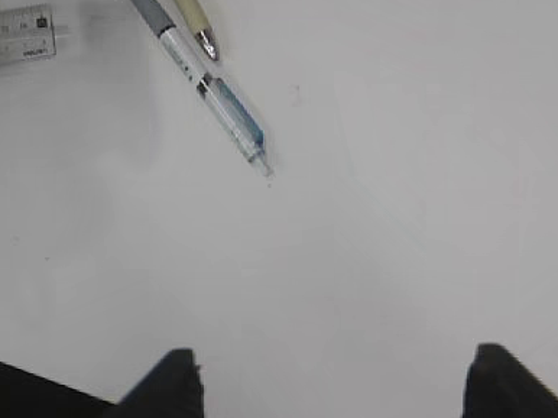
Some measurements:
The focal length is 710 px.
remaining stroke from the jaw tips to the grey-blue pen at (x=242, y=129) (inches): 10.5
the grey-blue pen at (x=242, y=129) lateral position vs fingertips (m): left 0.042
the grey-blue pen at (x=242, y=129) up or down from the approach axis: down
